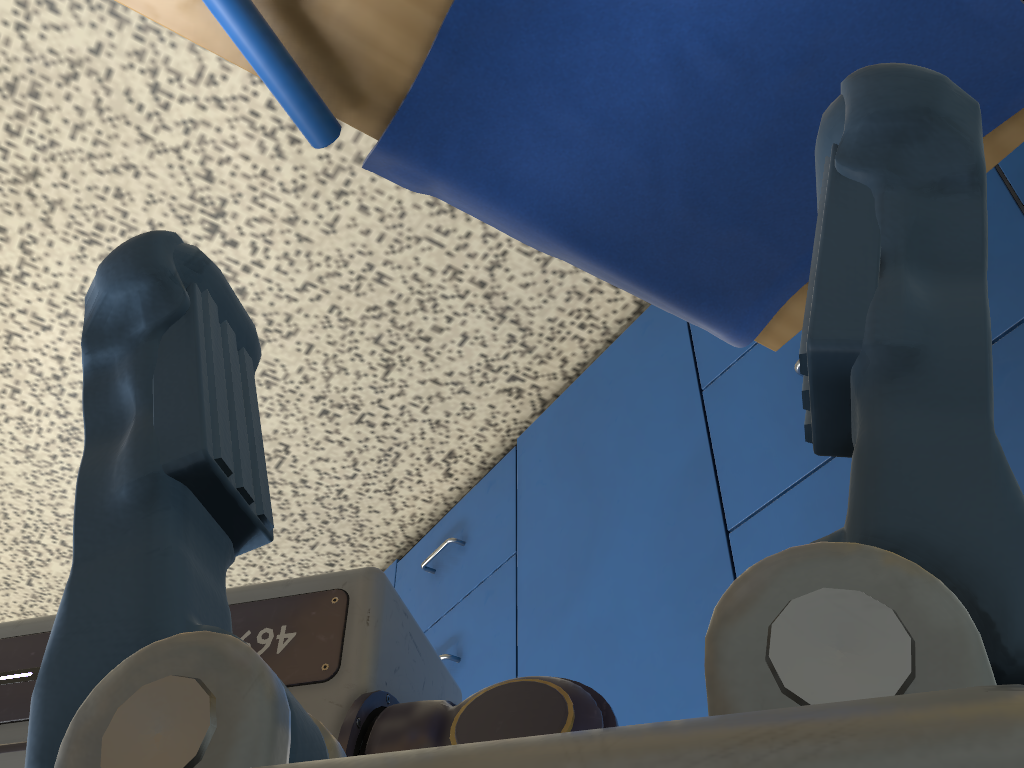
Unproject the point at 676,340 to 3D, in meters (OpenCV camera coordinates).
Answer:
(0.263, -0.069, 1.548)

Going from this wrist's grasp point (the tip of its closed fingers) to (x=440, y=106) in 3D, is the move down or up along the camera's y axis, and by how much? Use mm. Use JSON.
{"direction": "up", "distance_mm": 152}

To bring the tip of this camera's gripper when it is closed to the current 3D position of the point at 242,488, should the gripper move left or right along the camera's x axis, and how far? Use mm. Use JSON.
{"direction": "left", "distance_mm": 28}

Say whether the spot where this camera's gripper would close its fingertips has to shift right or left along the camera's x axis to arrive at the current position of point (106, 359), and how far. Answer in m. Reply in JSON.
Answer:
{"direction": "left", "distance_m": 0.046}

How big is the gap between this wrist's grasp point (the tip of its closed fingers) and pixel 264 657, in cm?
43.2

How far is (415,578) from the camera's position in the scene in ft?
6.85

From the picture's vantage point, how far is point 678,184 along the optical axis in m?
0.64

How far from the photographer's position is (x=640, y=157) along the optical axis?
62.7 cm

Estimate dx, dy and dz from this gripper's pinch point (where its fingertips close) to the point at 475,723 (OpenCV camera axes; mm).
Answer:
(-16, 174, 317)

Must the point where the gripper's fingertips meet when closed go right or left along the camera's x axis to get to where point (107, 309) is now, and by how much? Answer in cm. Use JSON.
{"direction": "left", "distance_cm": 4.7}

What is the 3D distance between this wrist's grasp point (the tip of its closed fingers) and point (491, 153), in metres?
0.52

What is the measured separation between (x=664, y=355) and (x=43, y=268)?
1.11 metres

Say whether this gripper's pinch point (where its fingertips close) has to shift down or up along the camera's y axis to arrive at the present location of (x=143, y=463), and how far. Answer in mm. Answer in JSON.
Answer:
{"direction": "down", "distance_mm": 28}

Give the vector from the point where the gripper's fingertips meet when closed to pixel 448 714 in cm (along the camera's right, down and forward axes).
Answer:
(-3.0, 17.7, 33.8)

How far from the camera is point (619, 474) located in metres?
1.54

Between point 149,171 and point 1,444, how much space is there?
2.799 feet

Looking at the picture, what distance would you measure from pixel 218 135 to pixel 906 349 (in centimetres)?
158.3

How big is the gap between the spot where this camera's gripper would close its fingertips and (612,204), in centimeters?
54.7

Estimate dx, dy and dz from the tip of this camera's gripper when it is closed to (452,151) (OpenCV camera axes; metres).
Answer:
(-0.038, -0.129, 0.502)

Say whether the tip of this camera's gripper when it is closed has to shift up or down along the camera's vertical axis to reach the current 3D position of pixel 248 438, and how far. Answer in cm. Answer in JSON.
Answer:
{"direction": "down", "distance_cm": 2.6}
